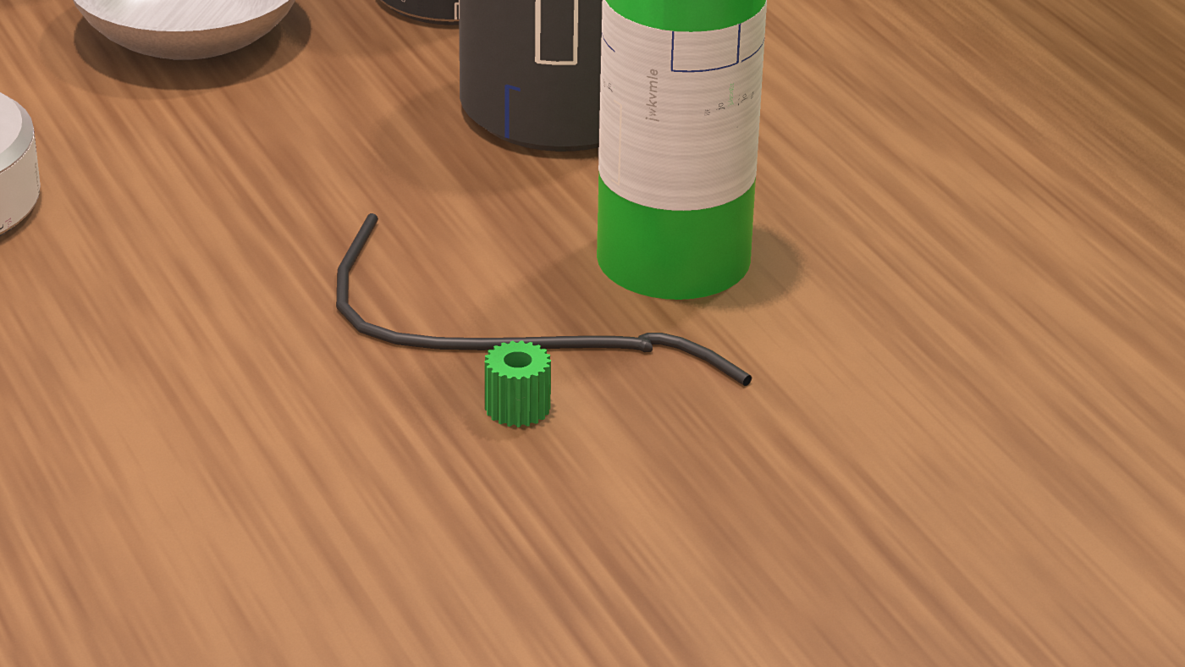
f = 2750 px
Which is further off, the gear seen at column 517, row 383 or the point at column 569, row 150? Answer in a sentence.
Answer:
My answer is the point at column 569, row 150.
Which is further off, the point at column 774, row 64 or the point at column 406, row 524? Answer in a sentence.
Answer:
My answer is the point at column 774, row 64.
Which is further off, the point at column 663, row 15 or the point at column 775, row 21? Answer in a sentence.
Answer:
My answer is the point at column 775, row 21.
